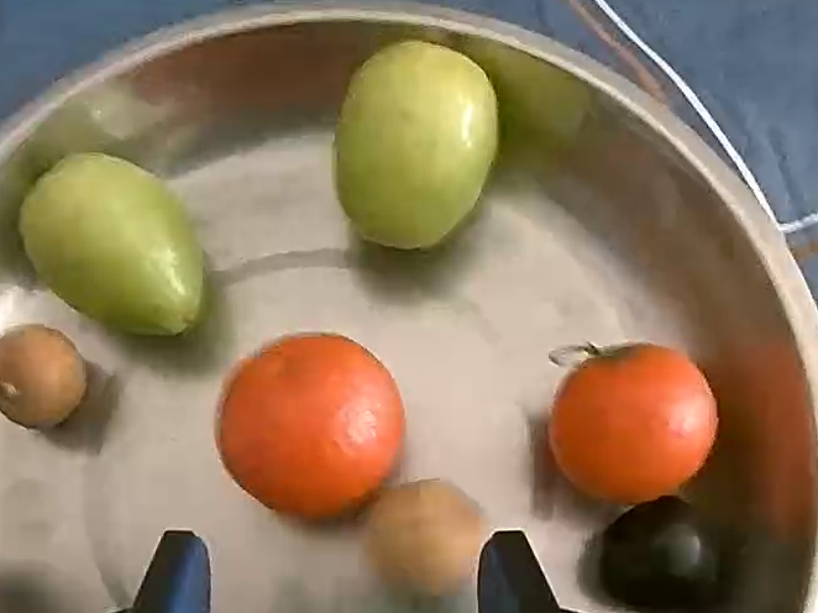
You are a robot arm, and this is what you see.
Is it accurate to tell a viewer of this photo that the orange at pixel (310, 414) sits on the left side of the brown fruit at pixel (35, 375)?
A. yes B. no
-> B.
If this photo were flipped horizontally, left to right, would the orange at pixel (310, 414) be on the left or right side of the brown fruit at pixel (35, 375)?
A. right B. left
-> B.
